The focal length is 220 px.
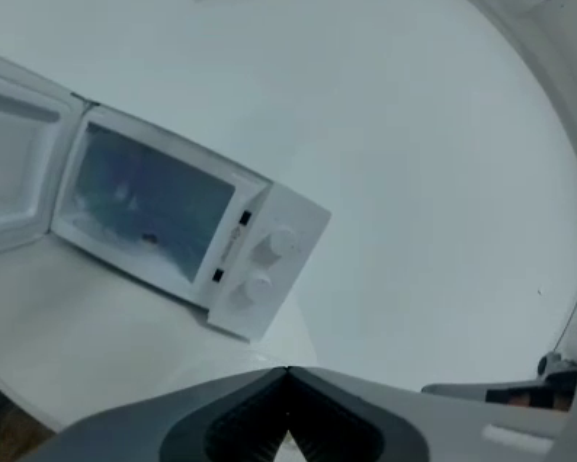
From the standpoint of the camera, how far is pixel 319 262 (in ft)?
2.366

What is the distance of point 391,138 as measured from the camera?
721mm

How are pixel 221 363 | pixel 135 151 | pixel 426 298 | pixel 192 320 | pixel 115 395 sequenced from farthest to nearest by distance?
pixel 426 298 → pixel 135 151 → pixel 192 320 → pixel 221 363 → pixel 115 395

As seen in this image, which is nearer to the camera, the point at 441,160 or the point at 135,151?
the point at 135,151

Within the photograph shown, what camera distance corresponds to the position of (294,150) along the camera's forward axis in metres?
0.682

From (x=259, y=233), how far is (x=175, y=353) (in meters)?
0.197

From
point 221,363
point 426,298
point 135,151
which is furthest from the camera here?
point 426,298

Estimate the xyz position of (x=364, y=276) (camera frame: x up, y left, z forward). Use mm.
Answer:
(-158, -269, 743)

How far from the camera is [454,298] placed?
0.811 metres

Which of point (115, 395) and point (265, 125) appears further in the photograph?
point (265, 125)

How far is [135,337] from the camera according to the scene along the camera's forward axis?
0.225 m

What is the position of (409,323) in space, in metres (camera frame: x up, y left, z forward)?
(-0.368, -0.500, 0.784)

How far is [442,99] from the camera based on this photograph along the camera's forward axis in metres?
0.736

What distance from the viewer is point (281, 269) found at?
31.3 centimetres

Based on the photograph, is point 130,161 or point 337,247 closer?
point 130,161

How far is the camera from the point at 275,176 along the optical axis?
682 millimetres

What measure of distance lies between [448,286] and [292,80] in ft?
3.257

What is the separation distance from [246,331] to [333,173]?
0.560 meters

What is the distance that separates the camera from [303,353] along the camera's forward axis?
1.275 feet

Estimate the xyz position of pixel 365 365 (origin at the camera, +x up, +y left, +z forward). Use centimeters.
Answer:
(-54.6, -32.1, 77.0)

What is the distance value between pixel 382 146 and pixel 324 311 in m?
0.615

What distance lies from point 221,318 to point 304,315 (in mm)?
469

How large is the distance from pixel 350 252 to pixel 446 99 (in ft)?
2.490
